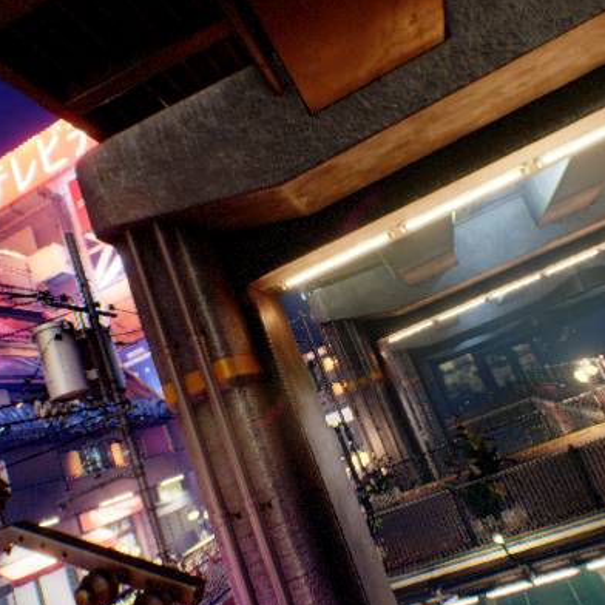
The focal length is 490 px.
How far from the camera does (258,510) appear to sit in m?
7.08

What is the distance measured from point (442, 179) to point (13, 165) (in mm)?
41742

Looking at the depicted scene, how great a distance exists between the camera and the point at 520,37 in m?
6.68

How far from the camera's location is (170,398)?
8.05 meters

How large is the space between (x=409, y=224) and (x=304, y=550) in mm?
5717

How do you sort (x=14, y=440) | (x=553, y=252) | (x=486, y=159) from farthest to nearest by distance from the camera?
1. (x=553, y=252)
2. (x=14, y=440)
3. (x=486, y=159)

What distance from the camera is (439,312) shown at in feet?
70.4

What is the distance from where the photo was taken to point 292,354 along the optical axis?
31.0 feet

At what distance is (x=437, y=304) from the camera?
2152 centimetres

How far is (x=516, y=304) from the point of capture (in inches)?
1562

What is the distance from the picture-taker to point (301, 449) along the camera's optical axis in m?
8.17

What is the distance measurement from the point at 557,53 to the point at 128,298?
103ft

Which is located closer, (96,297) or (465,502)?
(465,502)

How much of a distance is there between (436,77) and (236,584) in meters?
7.94

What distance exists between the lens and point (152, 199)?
319 inches

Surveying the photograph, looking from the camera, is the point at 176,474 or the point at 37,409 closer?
the point at 37,409

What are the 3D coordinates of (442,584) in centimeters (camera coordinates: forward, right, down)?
(1061, 310, 628)

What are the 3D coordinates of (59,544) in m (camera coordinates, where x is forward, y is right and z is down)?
(2.23, -1.12, 1.12)

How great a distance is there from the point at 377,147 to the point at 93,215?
4843mm

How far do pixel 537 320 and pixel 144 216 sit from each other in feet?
215

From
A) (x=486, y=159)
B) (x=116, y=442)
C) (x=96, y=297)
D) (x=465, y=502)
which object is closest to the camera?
(x=486, y=159)

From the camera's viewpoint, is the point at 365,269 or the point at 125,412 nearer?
the point at 125,412

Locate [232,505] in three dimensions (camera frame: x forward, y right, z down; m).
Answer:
(7.58, -1.10, 3.19)
